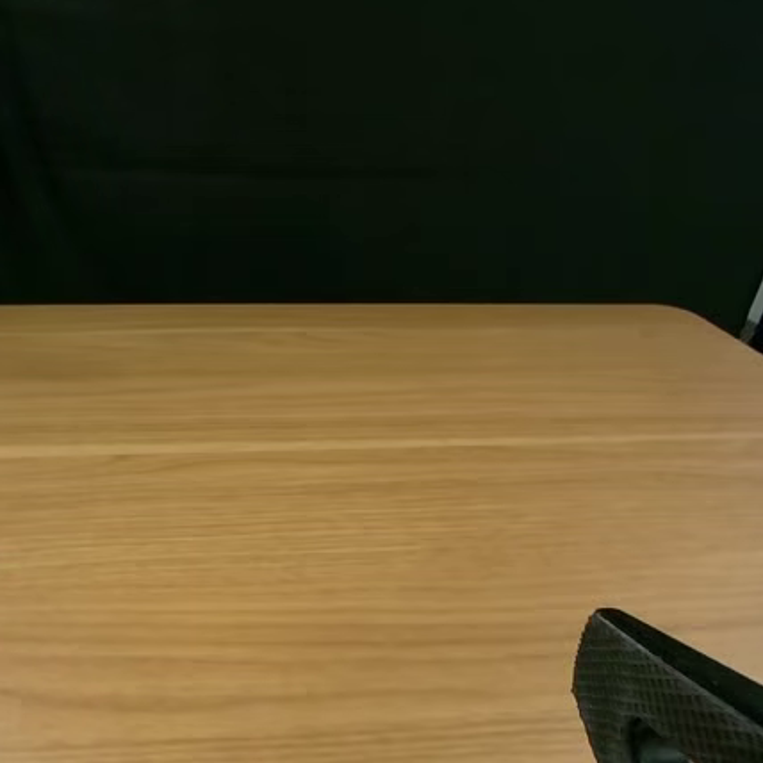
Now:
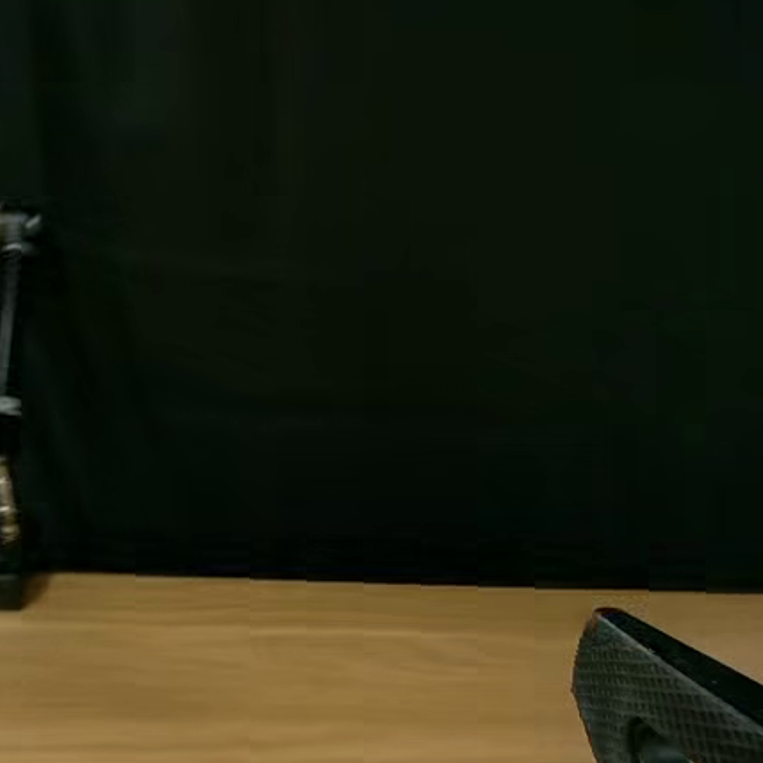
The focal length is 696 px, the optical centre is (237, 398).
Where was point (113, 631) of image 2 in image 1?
[17, 335]
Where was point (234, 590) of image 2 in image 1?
[135, 310]
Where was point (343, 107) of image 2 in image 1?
out of view
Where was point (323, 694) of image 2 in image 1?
[215, 362]
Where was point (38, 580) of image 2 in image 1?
out of view
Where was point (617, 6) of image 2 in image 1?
out of view
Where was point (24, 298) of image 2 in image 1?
out of view
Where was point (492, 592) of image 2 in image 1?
[377, 307]
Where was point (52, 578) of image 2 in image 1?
out of view
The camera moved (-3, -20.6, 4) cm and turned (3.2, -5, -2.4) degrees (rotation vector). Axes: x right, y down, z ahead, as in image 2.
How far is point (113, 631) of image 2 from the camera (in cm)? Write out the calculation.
Match in image 1: (17, 335)
Lens distortion: small
With the camera's turn undone = (17, 335) rotated by (-3.2, 5, 2.4) degrees = (85, 367)
Disparity in y = 367 − 631 = -264 px
Pixels from centre = 367 − 398 = -31 px
Depth = (focal length × move down − pixels from centre × move ahead) / disparity = (696 × (-20.6) − (-31) × 4) / (-264) = (-14337.6 − (-124)) / (-264) = -14213.6 / (-264) = 53.8 cm
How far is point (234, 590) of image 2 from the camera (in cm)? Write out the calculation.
Match in image 1: (135, 310)
Lens distortion: small
With the camera's turn undone = (135, 310) rotated by (-3.2, 5, 2.4) degrees = (200, 347)
Disparity in y = 347 − 590 = -243 px
Pixels from centre = 347 − 398 = -51 px
Depth = (focal length × move down − pixels from centre × move ahead) / disparity = (696 × (-20.6) − (-51) × 4) / (-243) = (-14337.6 − (-204)) / (-243) = -14133.6 / (-243) = 58.2 cm
